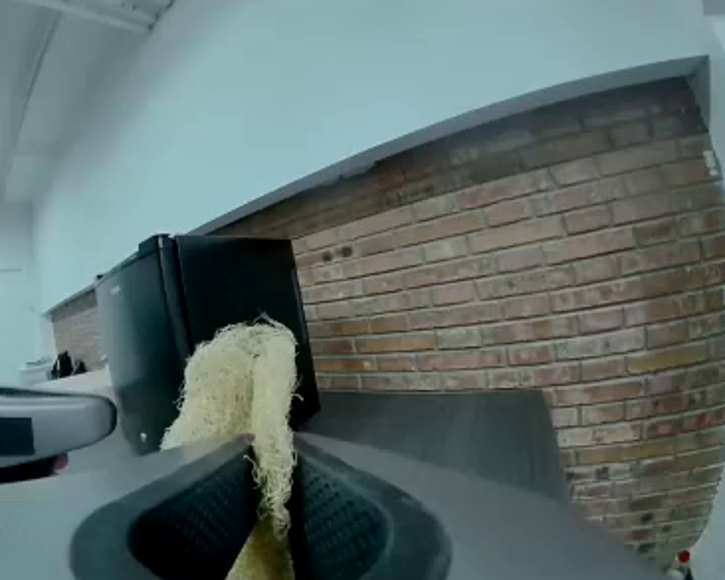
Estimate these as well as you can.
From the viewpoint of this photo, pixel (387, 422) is 71.1 centimeters away.
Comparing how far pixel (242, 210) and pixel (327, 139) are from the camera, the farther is pixel (242, 210).
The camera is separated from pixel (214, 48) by 91.0 centimeters.
